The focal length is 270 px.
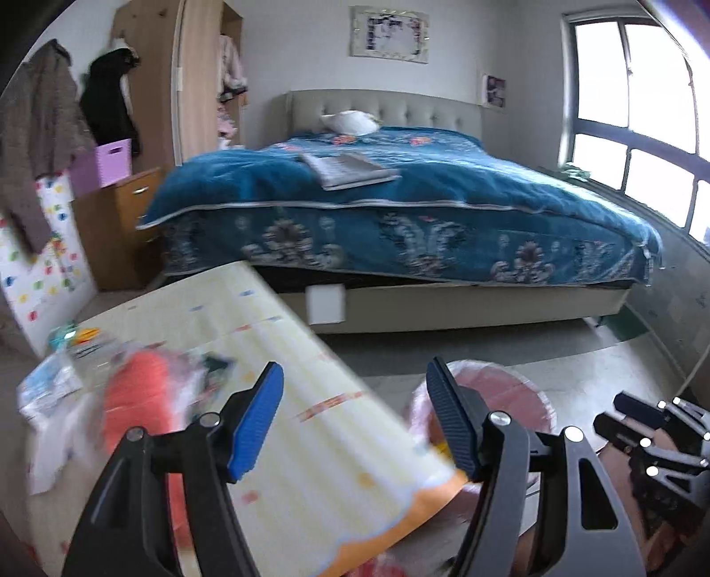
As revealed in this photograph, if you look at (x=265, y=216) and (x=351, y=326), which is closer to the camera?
(x=265, y=216)

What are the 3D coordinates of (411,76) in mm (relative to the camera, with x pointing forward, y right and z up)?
(1890, 538, 2095)

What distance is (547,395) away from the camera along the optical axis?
696mm

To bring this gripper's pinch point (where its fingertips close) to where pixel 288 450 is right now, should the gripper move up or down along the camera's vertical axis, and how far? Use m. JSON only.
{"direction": "down", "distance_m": 0.090}

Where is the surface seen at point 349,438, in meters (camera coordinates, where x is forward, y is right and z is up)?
(0.212, -0.004, -0.118)

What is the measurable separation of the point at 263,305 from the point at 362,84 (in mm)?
2514

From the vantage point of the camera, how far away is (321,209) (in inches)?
20.24

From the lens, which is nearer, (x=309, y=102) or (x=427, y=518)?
(x=427, y=518)

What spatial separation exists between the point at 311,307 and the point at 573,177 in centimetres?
230.3

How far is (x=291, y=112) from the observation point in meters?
1.93

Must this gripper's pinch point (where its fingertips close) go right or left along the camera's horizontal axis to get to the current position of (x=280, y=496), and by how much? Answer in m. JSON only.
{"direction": "left", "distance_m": 0.055}

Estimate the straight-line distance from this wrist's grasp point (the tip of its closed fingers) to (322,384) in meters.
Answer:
0.15

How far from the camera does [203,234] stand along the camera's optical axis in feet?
1.77

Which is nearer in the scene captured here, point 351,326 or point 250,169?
point 250,169

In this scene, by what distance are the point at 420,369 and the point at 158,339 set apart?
717mm

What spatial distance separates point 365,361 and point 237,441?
0.79 metres

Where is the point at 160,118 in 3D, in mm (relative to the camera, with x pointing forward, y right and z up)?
(962, -1060, 996)

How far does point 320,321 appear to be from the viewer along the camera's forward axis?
0.68 m

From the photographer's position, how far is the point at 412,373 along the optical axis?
2.628 feet

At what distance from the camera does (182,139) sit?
1.14 meters

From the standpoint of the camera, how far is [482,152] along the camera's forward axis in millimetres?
1806

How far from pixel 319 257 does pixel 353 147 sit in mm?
1369

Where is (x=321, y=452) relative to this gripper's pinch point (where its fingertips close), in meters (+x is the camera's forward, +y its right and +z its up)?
(0.068, -0.027, -0.090)

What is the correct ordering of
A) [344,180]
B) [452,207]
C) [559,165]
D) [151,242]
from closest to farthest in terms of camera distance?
[344,180], [452,207], [151,242], [559,165]

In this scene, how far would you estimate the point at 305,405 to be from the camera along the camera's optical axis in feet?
0.78

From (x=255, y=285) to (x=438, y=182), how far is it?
0.41 metres

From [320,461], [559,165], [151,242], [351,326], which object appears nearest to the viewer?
[320,461]
